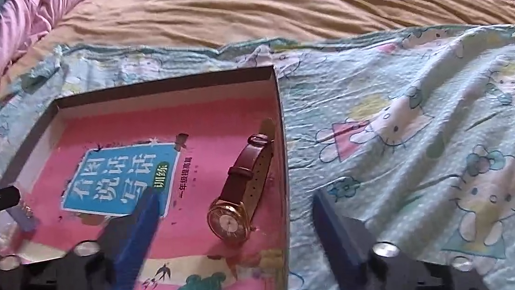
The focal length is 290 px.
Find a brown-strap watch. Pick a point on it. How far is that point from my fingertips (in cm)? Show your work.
Where the fingertips would meet: at (237, 200), depth ≈ 12.9 cm
Brown-strap watch: at (231, 213), depth ≈ 18.3 cm
Forward = object depth − fingertip depth = 18.3 − 12.9 = 5.4 cm
Right of the fingertips ≈ -0.3 cm
Down from the fingertips ≈ 2.4 cm
Straight-line distance = √(forward² + right² + down²) = √(5.4² + (-0.3)² + 2.4²) = 5.9 cm
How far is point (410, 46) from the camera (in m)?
0.320
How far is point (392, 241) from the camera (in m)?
0.161
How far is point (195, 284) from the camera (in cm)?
17.5
